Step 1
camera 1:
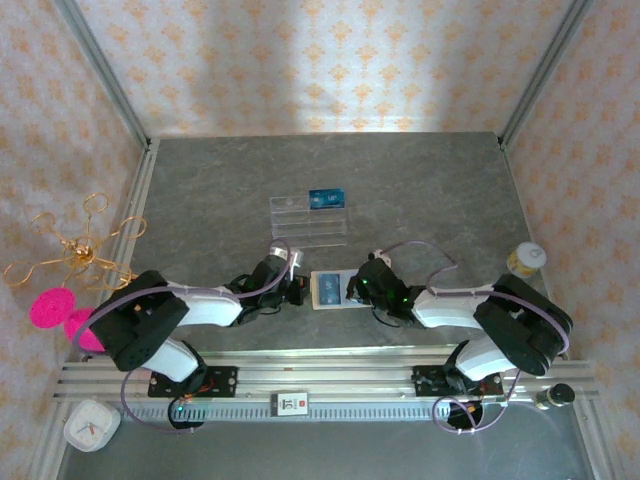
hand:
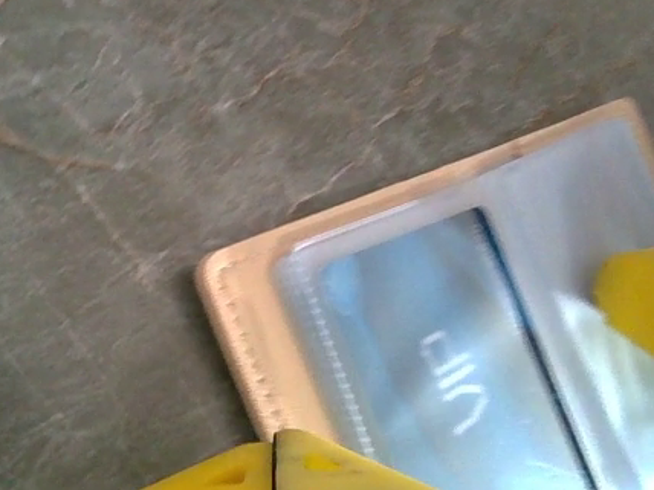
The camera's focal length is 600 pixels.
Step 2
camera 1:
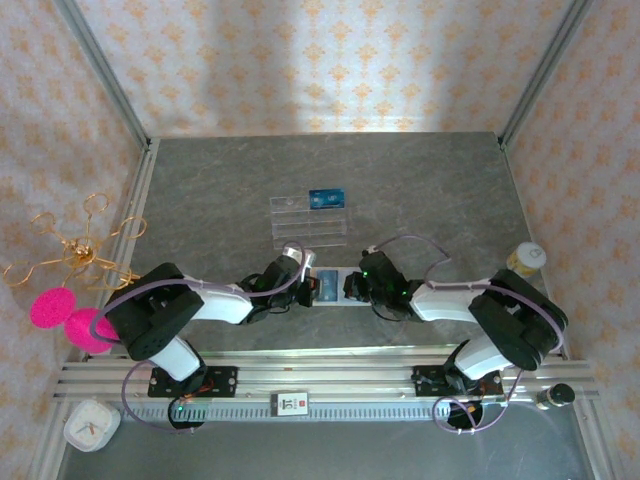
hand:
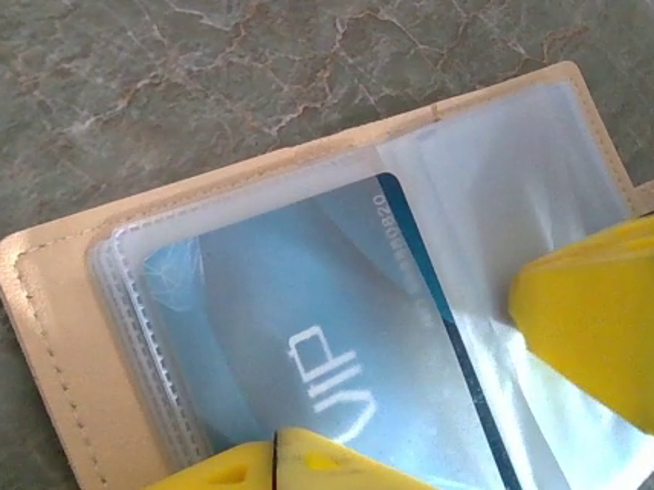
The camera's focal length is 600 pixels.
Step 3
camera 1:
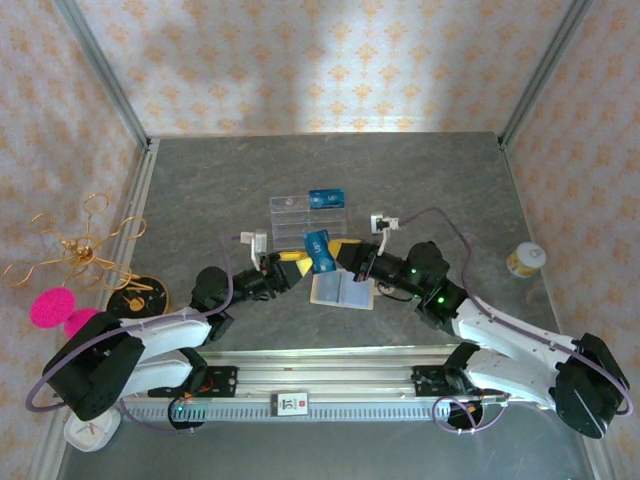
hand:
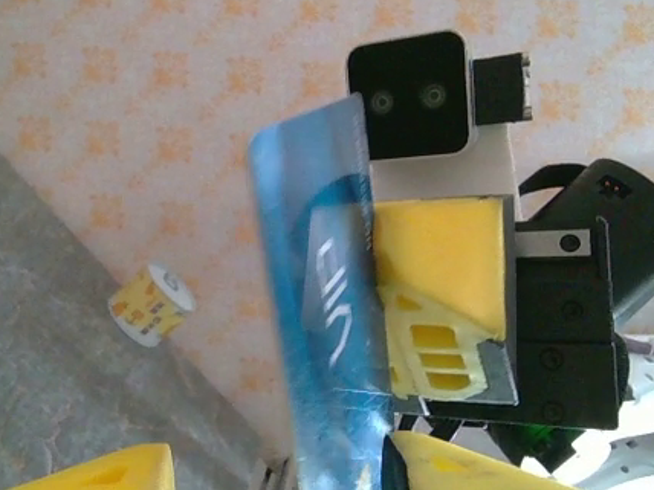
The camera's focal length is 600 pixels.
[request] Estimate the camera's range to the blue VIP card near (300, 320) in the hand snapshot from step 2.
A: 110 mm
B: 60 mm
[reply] A
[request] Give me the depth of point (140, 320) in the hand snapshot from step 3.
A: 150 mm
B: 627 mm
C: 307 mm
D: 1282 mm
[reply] B
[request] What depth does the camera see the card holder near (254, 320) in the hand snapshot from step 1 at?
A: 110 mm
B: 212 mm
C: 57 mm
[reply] A
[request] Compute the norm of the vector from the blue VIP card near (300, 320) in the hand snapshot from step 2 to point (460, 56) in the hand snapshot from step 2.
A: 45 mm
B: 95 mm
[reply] B
